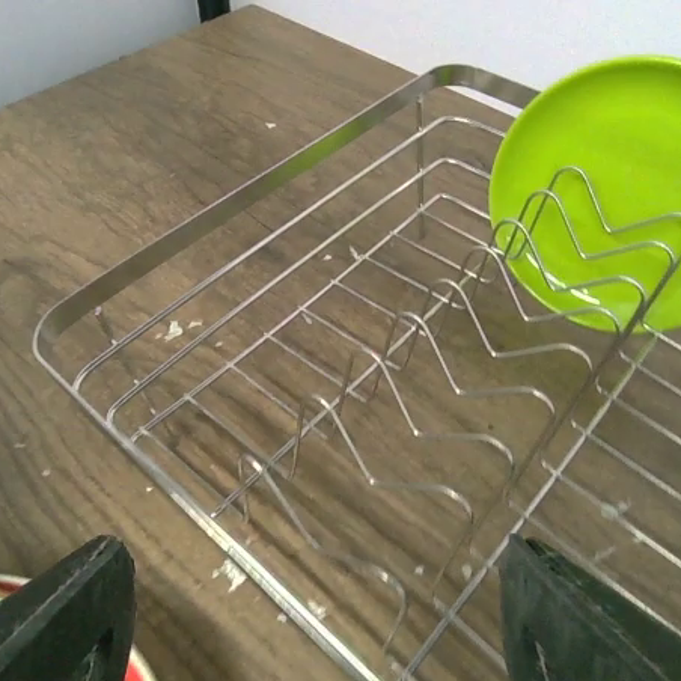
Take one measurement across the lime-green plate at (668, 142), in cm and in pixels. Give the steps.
Actual span ≈ 12.9 cm
Edges: (638, 58), (638, 303)
Apparent span = 303 - 58 = 245 px
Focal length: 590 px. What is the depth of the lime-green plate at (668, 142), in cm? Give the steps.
Distance from the camera = focal length * actual span / apparent span = 590 * 12.9 / 245 = 31.1 cm
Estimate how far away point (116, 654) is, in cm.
8.7
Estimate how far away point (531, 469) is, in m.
0.319
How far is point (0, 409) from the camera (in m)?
0.348
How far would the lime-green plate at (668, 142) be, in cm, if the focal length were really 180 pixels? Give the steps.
Distance from the camera = focal length * actual span / apparent span = 180 * 12.9 / 245 = 9.5 cm
